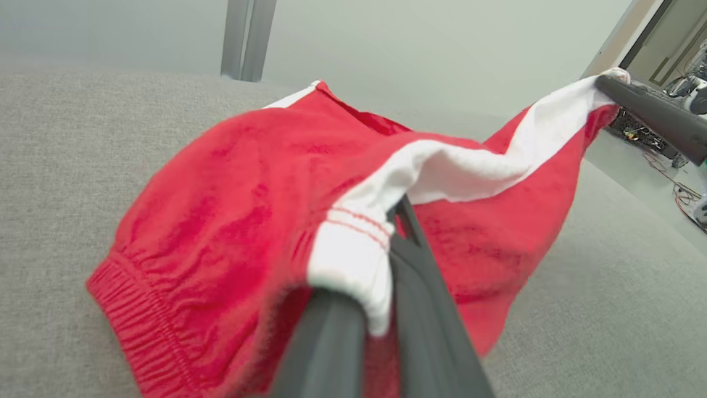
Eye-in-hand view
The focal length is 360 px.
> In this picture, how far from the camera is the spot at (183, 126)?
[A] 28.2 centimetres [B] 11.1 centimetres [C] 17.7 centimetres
[A]
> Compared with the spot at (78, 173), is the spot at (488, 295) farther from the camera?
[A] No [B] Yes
[A]
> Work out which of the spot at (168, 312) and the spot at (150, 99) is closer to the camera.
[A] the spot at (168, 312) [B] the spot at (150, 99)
[A]
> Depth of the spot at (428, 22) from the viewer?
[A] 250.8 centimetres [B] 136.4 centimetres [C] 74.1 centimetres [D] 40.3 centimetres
[C]
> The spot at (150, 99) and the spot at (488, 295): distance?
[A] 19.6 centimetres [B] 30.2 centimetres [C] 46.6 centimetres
[B]
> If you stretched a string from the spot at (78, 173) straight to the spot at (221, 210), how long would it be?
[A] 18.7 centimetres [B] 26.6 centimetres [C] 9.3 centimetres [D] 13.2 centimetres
[C]
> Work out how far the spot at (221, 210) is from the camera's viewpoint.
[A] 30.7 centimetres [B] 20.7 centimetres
[B]
